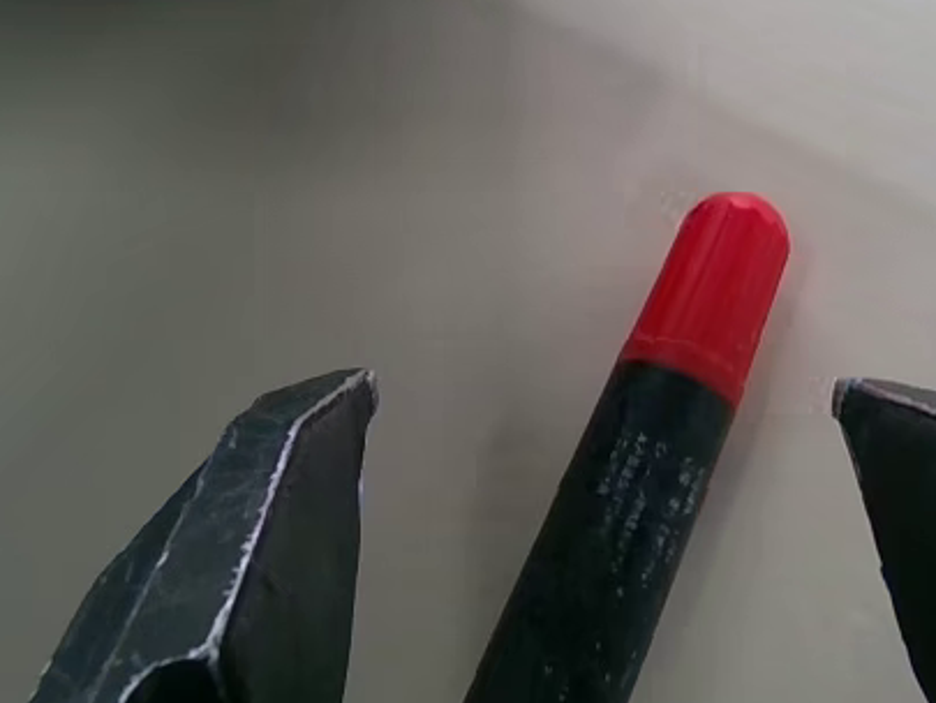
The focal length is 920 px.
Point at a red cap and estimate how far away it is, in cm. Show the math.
Position in the image: (712, 292)
Opposite edges: (663, 266), (769, 311)
Apparent size = √((769 − 663)² + (311 − 266)²) = 115 px
True size ≈ 1.7 cm
Depth = focal length × true size ÷ apparent size = 920 × 1.7 ÷ 115 = 13.6 cm
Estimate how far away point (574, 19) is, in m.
0.170
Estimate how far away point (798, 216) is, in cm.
15.0
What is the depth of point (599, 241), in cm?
14.8
